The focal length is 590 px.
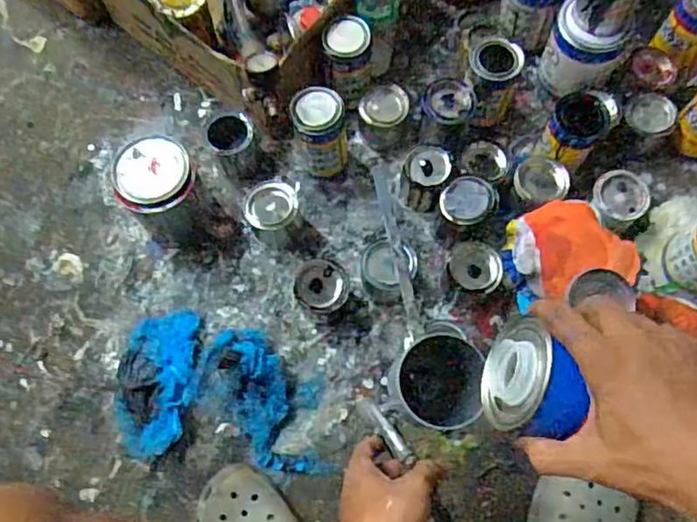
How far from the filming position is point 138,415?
771 mm

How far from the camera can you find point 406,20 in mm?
981

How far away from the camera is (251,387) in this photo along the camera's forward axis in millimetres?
745

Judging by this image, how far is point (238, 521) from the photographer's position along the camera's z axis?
0.689m

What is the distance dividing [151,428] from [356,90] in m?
0.540

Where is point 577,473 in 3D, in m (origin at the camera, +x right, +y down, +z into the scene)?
(0.144, 0.133, 0.371)

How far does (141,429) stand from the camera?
2.520 ft

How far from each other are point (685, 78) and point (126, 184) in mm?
801

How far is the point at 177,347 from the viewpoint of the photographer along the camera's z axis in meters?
0.781

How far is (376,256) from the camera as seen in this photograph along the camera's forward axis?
764 mm

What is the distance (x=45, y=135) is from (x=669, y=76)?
3.076 feet

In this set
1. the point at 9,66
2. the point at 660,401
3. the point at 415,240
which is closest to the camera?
the point at 660,401

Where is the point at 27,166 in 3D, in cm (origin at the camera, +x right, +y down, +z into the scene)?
(-48.6, -14.3, 89.8)

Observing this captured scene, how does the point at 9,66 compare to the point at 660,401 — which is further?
the point at 9,66

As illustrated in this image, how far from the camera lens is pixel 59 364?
0.794 m

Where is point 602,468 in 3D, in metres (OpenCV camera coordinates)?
(0.154, 0.126, 0.359)

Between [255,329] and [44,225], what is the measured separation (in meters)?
0.356

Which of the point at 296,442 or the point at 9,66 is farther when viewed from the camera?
the point at 9,66

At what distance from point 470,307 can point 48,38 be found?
793 millimetres

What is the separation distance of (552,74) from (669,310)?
381mm

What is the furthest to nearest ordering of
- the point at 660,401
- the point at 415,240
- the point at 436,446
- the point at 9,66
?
1. the point at 9,66
2. the point at 415,240
3. the point at 436,446
4. the point at 660,401

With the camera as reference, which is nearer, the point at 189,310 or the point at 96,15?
the point at 189,310

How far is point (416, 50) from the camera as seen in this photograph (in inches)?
37.84
